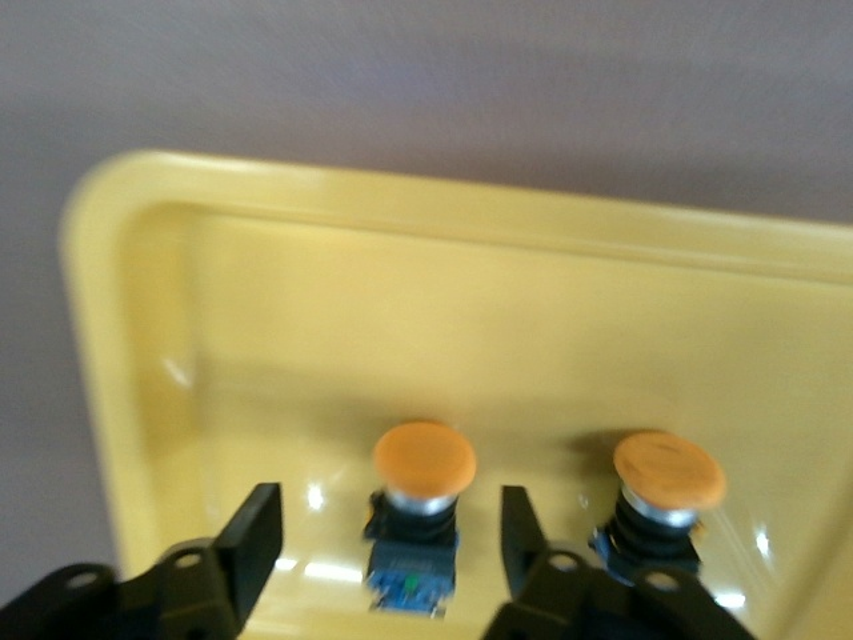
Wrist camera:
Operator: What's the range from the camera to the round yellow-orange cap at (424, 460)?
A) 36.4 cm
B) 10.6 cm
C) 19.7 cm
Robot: C) 19.7 cm
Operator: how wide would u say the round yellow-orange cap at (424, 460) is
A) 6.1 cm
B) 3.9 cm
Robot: B) 3.9 cm
